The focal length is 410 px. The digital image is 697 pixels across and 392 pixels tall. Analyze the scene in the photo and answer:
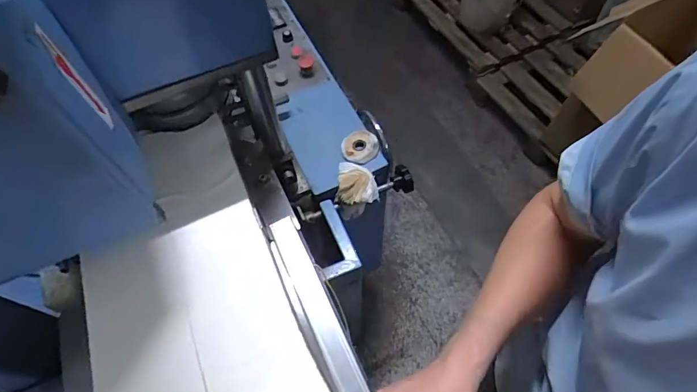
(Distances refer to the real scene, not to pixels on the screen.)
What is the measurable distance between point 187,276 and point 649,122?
1.610 ft

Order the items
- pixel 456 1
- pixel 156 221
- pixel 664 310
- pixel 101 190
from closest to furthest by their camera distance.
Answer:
1. pixel 664 310
2. pixel 101 190
3. pixel 156 221
4. pixel 456 1

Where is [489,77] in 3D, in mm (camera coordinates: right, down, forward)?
(549, -461, 1593)

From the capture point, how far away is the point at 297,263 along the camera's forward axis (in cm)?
52.8

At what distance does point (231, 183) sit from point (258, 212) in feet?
0.19

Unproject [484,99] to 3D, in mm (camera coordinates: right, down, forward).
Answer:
(524, -372, 1580)

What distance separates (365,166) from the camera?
793mm

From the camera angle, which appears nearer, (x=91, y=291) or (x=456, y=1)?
(x=91, y=291)

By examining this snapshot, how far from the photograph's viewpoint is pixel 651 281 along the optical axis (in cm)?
26.4

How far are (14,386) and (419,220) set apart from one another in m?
1.17

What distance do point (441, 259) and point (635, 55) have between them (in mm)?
817

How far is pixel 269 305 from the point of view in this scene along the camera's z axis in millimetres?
506

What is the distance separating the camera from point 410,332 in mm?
1318

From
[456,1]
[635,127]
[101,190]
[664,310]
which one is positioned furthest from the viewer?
[456,1]

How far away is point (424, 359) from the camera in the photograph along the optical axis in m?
1.29

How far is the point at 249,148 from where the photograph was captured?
2.088ft

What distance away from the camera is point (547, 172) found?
5.093 ft

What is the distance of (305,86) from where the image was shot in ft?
2.88

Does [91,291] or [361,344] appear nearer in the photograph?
[91,291]

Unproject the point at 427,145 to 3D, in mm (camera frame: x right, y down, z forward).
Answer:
(293, -186, 1517)

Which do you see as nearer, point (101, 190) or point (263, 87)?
point (101, 190)

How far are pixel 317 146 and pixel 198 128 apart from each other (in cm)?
35.1

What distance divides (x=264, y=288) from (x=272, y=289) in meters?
0.01
